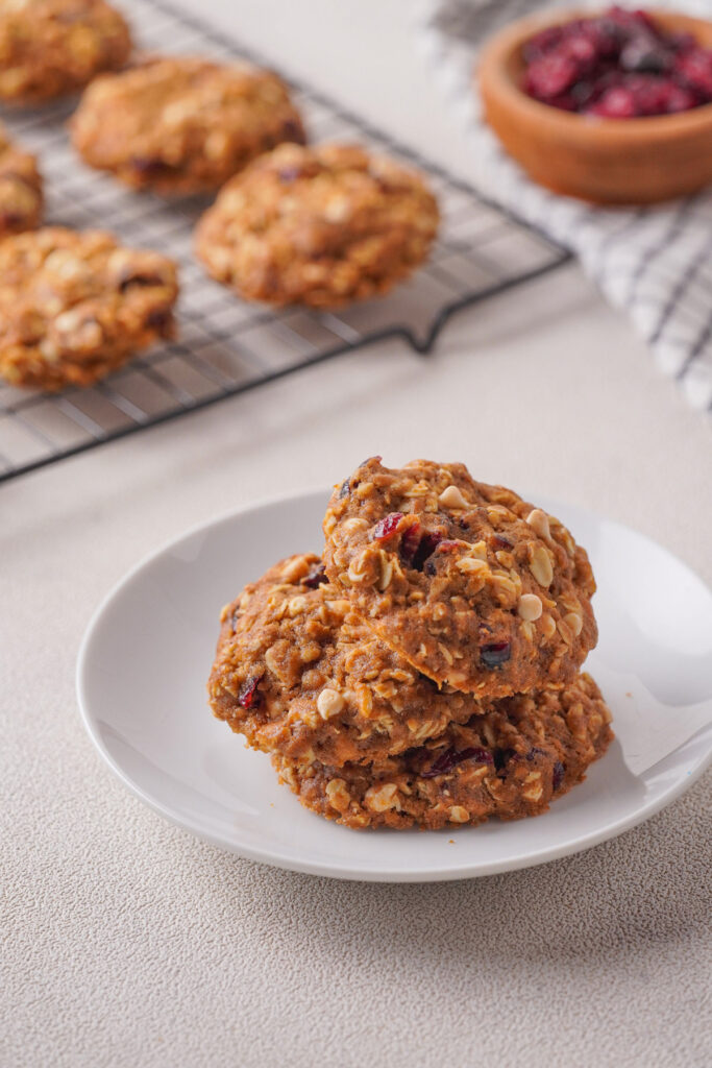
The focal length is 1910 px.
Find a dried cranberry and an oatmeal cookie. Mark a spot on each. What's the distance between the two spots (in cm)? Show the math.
Dried cranberry: at (456, 759), depth ≈ 41.7 cm
Oatmeal cookie: at (468, 767), depth ≈ 41.5 cm
Offset across the image ≈ 0.3 cm
Depth offset = 41.7 - 41.5 = 0.2 cm
Straight-line distance = √(offset across the image² + depth offset²) = √(0.3² + 0.2²) = 0.4 cm
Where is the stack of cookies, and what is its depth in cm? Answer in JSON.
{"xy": [419, 656], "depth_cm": 39.6}
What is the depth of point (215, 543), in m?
0.491
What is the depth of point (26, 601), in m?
0.532
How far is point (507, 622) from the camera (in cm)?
40.3
